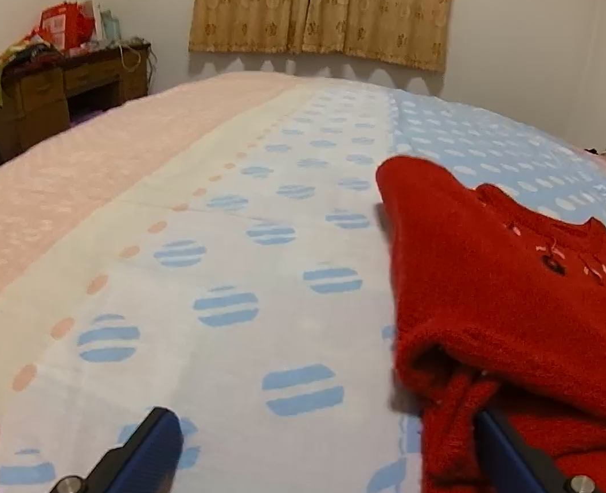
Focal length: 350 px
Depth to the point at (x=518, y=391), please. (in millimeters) About 111 millimeters.
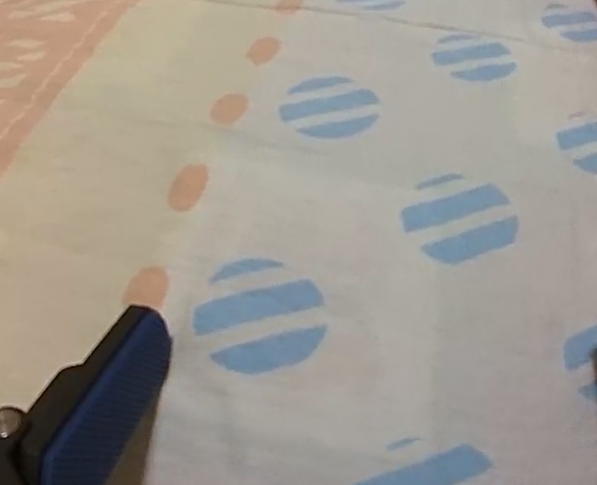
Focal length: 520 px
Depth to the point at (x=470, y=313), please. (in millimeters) About 116 millimeters.
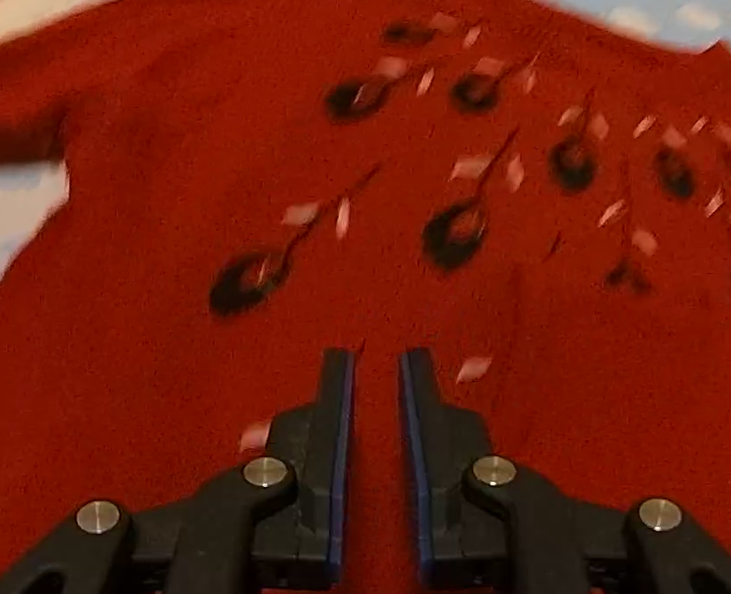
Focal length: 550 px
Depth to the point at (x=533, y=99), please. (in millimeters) About 204 millimeters.
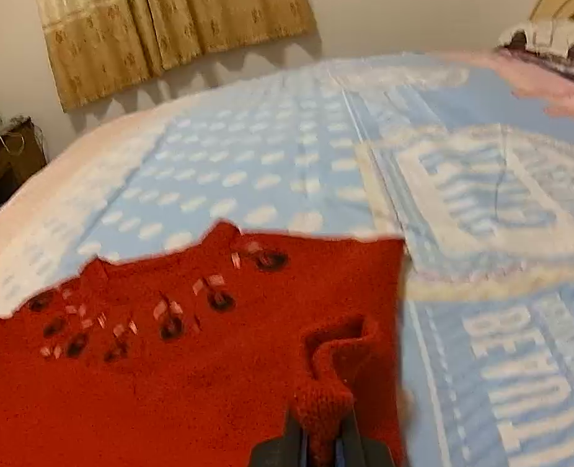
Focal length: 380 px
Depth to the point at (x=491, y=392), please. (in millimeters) About 156 millimeters.
